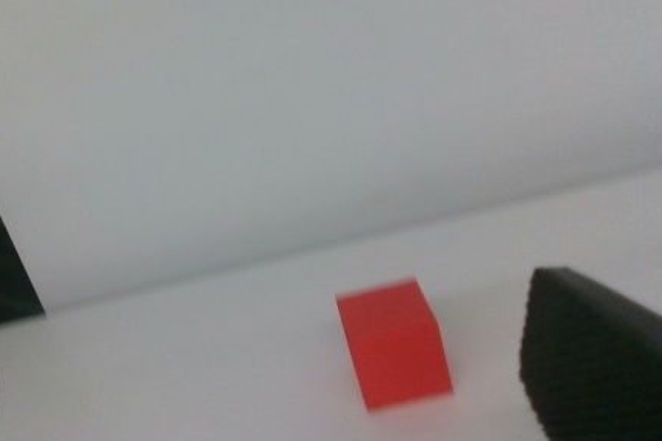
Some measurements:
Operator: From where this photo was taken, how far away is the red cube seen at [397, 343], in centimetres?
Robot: 38.0
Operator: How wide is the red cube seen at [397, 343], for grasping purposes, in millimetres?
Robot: 49
